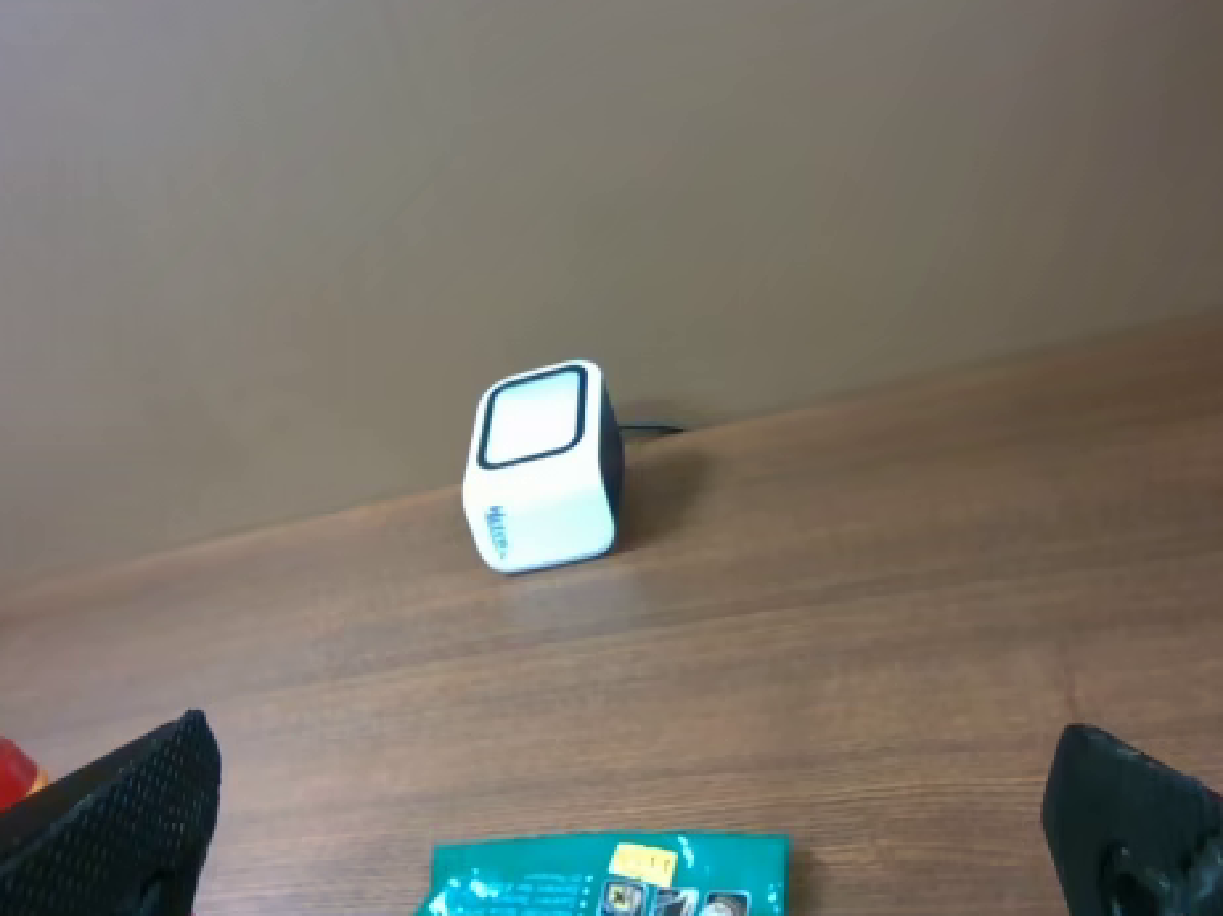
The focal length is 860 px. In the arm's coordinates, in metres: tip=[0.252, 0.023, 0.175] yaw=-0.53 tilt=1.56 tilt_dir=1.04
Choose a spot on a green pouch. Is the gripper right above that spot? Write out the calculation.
Green pouch: at (591, 880)
Going straight down, the gripper lands: below the image
Error right in the image ≈ -0.066 m
Error up in the image ≈ 0.127 m
Image right, in the arm's axes = (cos(yaw), sin(yaw)) = (cos(-0.53), sin(-0.53)) = (0.863, -0.506)
Image up, in the arm's axes = (-sin(yaw), cos(yaw)) = (0.506, 0.863)
Move = error right * image right + error up * image up = -0.066 * (0.863, -0.506) + 0.127 * (0.506, 0.863) = (0.007, 0.143) m
New position = tip + move = (0.252, 0.023) + (0.007, 0.143) = (0.259, 0.166) m
Length of the move = sqrt(0.007^2 + 0.143^2) = 0.143 m
Lined up (within 0.02 m)? 0.143 >= 0.02, so no
